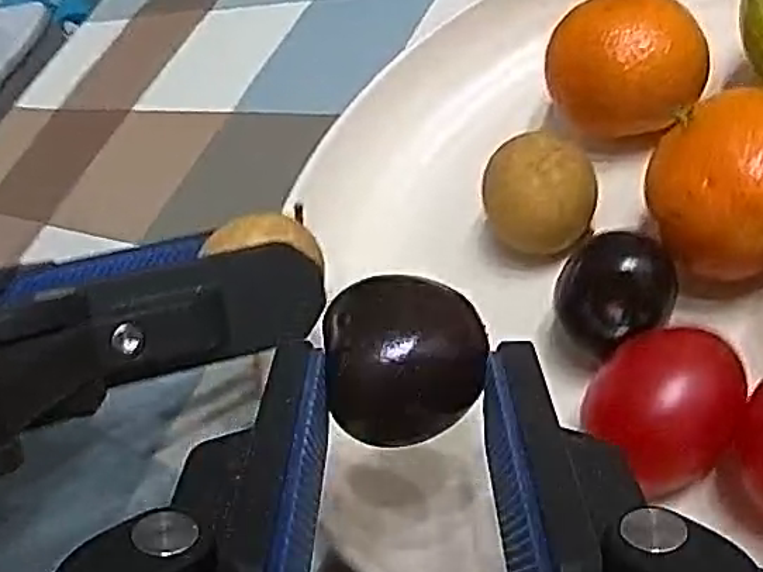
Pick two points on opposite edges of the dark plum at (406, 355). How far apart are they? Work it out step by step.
Actual size ≈ 2.5 cm
Endpoints: (406, 276), (406, 447)
Size in pixels = 447 - 276 = 171 px
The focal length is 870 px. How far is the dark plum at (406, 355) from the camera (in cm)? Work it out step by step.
Distance = focal length × actual size / size in pixels = 870 × 2.5 / 171 = 12.7 cm
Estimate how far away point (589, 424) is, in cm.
15.1
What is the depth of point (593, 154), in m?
0.23
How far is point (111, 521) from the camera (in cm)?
21.6
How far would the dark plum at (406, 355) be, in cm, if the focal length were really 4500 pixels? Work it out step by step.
Distance = focal length × actual size / size in pixels = 4500 × 2.5 / 171 = 65.8 cm
